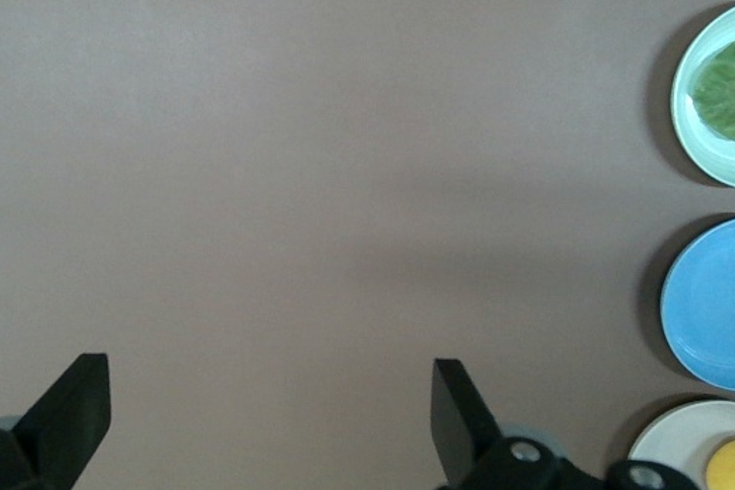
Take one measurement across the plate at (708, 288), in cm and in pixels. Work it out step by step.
Actual size ≈ 17.1 cm
Edge pixels: (707, 231), (707, 381)
Size in the image = 381 − 231 = 150 px
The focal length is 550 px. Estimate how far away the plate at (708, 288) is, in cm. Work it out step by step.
Distance from the camera = focal length × actual size / size in the image = 550 × 17.1 / 150 = 62.7 cm
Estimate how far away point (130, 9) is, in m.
0.585
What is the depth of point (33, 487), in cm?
9.9
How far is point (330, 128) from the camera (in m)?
0.598
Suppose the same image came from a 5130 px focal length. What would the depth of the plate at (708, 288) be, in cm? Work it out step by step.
Distance from the camera = focal length × actual size / size in the image = 5130 × 17.1 / 150 = 584.8 cm
